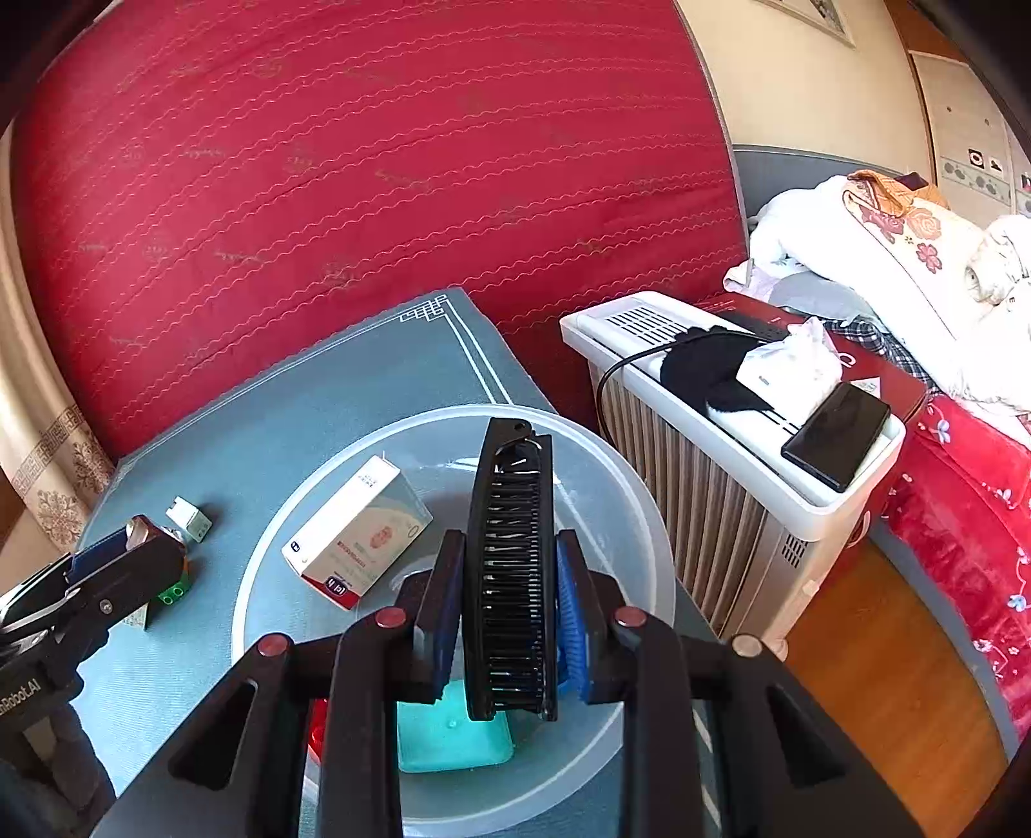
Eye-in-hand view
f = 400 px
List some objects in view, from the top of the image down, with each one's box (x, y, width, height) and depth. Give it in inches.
white plastic bag: [737, 317, 105, 109], 12.1 in
black cloth: [660, 326, 111, 89], 16.3 in
black smartphone: [781, 382, 109, 110], 11.1 in
clear plastic bowl: [232, 405, 443, 433], 6.6 in
white medicine box: [282, 456, 150, 153], 7.0 in
teal soap bar: [397, 681, 117, 92], 4.8 in

